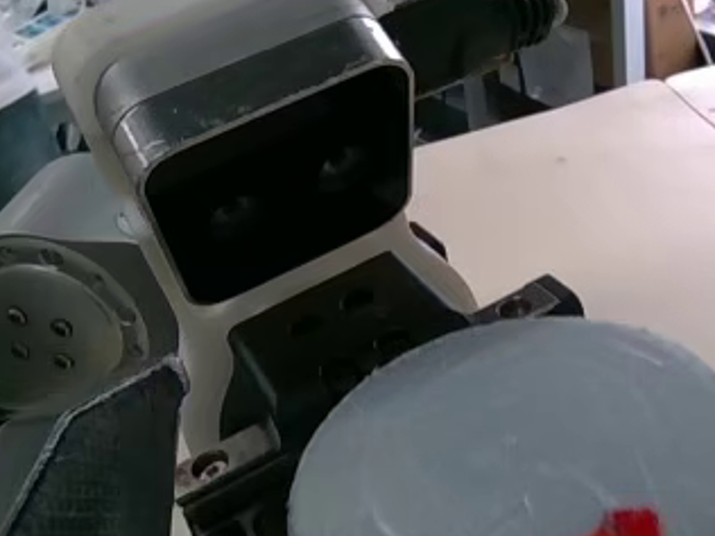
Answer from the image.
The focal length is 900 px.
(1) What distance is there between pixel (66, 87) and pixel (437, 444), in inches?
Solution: 2.9 inches
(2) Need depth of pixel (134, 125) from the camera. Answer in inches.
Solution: 4.6 inches
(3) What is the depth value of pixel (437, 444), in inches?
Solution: 3.6 inches
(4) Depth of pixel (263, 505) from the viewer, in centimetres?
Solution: 12.9 centimetres
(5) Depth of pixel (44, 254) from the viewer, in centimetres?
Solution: 22.6 centimetres
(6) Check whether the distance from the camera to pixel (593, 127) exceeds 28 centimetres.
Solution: Yep
